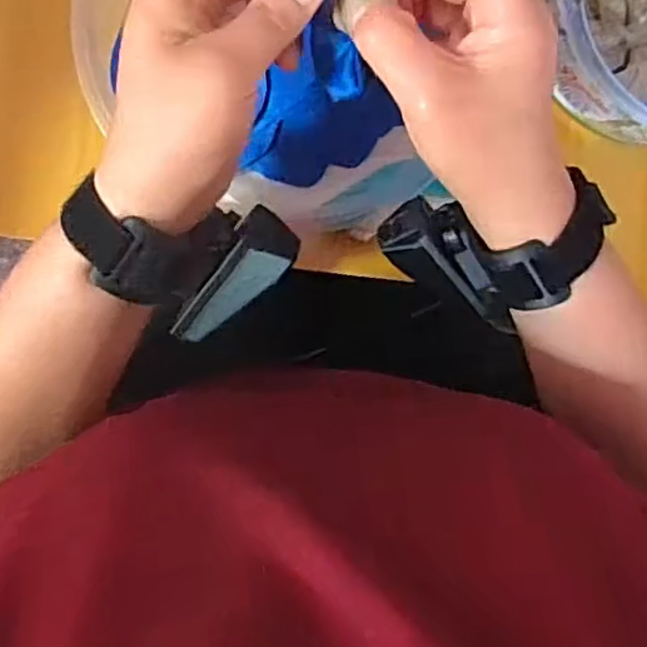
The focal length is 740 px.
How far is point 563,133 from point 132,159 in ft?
0.96

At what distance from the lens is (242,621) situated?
0.22 meters

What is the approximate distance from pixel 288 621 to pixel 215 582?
0.079 ft

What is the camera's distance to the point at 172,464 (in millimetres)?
271

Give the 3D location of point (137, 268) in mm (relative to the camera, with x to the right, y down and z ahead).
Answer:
(-77, -25, 305)

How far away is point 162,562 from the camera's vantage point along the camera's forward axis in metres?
0.24

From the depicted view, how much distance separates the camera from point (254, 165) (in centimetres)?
43.1

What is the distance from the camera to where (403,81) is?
0.917 feet

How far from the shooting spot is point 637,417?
1.159 feet

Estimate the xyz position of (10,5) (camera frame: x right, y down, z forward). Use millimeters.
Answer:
(-184, -187, 402)

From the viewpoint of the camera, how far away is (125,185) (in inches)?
11.38

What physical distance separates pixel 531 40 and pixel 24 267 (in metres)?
0.23

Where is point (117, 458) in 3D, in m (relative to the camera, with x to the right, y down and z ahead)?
(-0.076, 0.046, 0.283)

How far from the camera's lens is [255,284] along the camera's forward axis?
339 mm

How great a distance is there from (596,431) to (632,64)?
8.62 inches

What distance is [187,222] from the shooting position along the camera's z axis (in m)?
0.30
